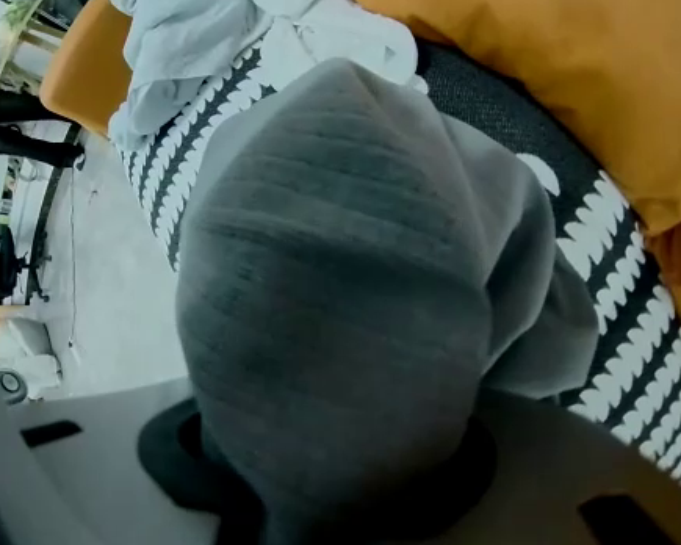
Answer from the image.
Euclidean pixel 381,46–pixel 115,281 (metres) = 1.137
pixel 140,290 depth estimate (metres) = 0.681
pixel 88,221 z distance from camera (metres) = 0.857
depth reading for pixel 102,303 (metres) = 0.707
